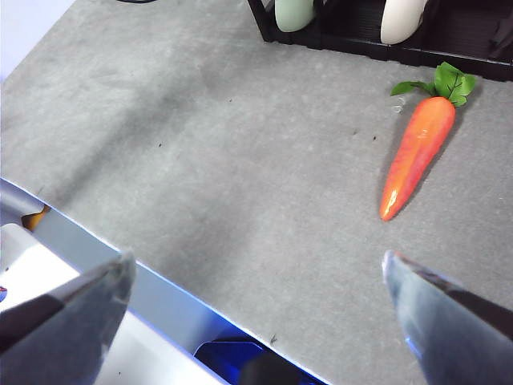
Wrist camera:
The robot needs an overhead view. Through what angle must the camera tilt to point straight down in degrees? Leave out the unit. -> 33
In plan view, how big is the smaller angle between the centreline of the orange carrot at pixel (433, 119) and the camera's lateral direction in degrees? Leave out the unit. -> 55
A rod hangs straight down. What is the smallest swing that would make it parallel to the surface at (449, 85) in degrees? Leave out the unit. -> 66
